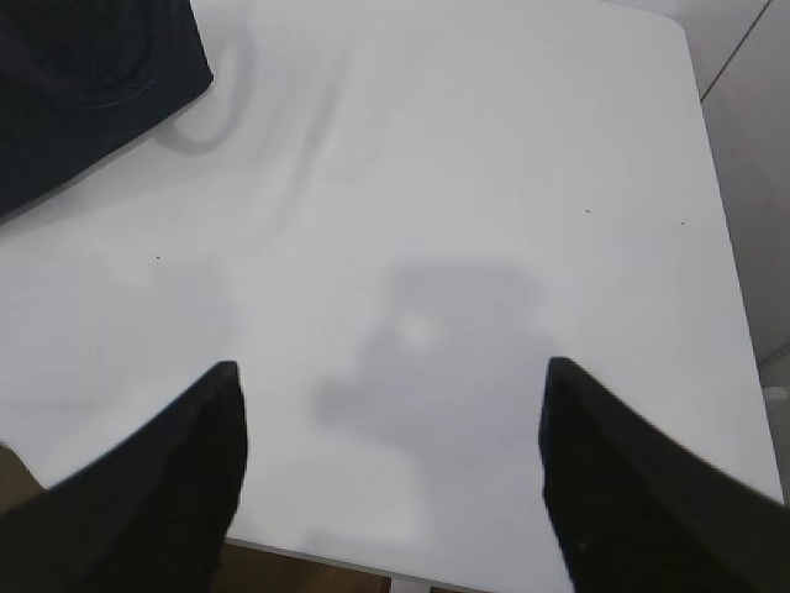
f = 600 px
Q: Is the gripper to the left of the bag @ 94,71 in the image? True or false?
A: false
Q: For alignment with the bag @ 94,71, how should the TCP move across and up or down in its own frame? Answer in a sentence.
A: The in-plane displacement from the gripper axis to the bag @ 94,71 amounts to 6.4 in to the left and 1.4 in up.
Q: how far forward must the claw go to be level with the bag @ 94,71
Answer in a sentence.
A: Only counting the approach direction, the bag @ 94,71 is forward of the fingertip plane by 10.5 in.
